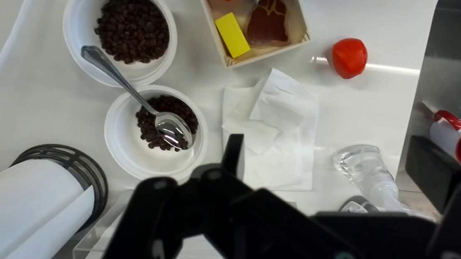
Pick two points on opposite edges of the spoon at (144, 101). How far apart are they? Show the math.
Real span ≈ 20.6 cm
Opposite edges: (91, 45), (189, 147)
Span in pixels = √((189 − 91)² + (147 − 45)²) = 141 px
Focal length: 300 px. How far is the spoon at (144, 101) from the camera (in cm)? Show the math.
Depth = focal length × real span / span in pixels = 300 × 20.6 / 141 = 43.8 cm
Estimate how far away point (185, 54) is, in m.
0.484
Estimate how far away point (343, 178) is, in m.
0.537
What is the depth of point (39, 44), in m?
0.479
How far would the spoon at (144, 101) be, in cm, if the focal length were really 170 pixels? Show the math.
Depth = focal length × real span / span in pixels = 170 × 20.6 / 141 = 24.8 cm
